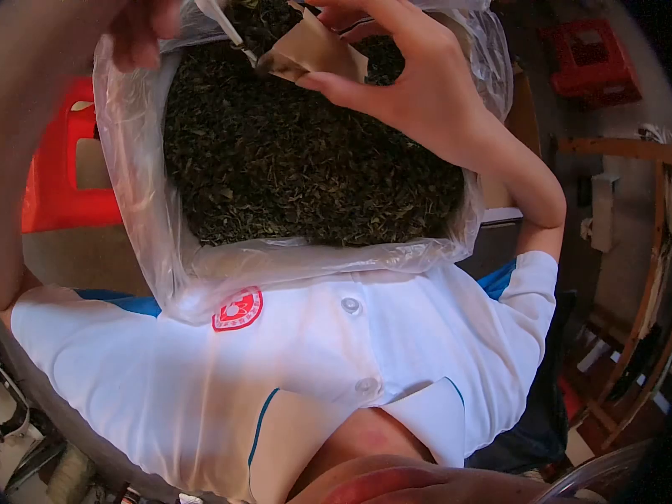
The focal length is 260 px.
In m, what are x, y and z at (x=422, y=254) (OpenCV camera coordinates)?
(0.071, 0.003, 0.203)

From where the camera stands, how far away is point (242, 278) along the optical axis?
7.42 inches

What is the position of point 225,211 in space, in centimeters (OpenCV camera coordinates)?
(-9.8, -3.7, 21.5)

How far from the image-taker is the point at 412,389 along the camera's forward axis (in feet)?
0.505

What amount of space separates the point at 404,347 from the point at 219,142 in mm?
221

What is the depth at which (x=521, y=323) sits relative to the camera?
18.7 cm

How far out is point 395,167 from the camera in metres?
0.191

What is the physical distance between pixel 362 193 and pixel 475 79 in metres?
0.137

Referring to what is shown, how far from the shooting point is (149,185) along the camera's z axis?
146 millimetres

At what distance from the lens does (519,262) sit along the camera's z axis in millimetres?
226

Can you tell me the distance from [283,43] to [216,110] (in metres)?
0.115

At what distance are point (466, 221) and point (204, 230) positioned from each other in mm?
246

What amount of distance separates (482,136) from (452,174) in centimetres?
7.2

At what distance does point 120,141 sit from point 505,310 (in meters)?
0.356

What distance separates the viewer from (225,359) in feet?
0.532

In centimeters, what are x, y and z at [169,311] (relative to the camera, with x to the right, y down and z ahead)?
(-13.3, 5.0, 17.4)

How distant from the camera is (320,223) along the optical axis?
221mm

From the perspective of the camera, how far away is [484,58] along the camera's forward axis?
137 millimetres
